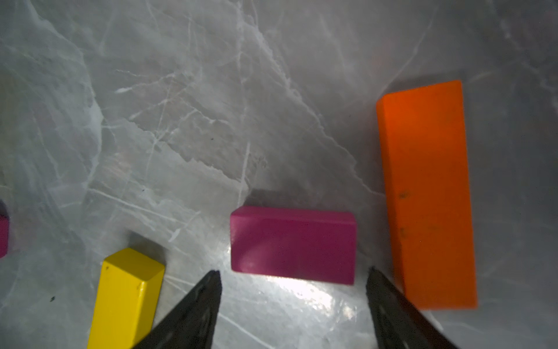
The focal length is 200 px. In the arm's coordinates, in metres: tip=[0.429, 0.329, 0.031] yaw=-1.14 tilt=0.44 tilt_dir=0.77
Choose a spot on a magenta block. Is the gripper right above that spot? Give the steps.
Magenta block: pixel (292, 244)
Going straight down, the gripper lands at: (286, 282)
Gap right in the picture ≈ 0.003 m
Gap up in the picture ≈ 0.018 m
Picture right, in the arm's axes = (cos(yaw), sin(yaw)) = (cos(-1.14), sin(-1.14)) = (0.418, -0.909)
Picture up, in the arm's axes = (-sin(yaw), cos(yaw)) = (0.909, 0.418)
Move = gap right * picture right + gap up * picture up = 0.003 * (0.418, -0.909) + 0.018 * (0.909, 0.418) = (0.018, 0.005) m
Goal = tip + move = (0.429, 0.329) + (0.018, 0.005) = (0.447, 0.334) m
Length of the move = sqrt(0.018^2 + 0.005^2) = 0.019 m
Lined up (within 0.02 m)? 0.019 < 0.02, so yes
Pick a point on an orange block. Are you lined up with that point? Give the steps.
Orange block: pixel (427, 193)
Going straight down, the gripper lands at: (286, 282)
Gap right in the picture ≈ 0.060 m
Gap up in the picture ≈ 0.042 m
Picture right, in the arm's axes = (cos(yaw), sin(yaw)) = (cos(-1.14), sin(-1.14)) = (0.418, -0.909)
Picture up, in the arm's axes = (-sin(yaw), cos(yaw)) = (0.909, 0.418)
Move = gap right * picture right + gap up * picture up = 0.060 * (0.418, -0.909) + 0.042 * (0.909, 0.418) = (0.063, -0.037) m
Goal = tip + move = (0.429, 0.329) + (0.063, -0.037) = (0.492, 0.292) m
Length of the move = sqrt(0.063^2 + (-0.037)^2) = 0.073 m
Lined up (within 0.02 m)? 0.073 >= 0.02, so no
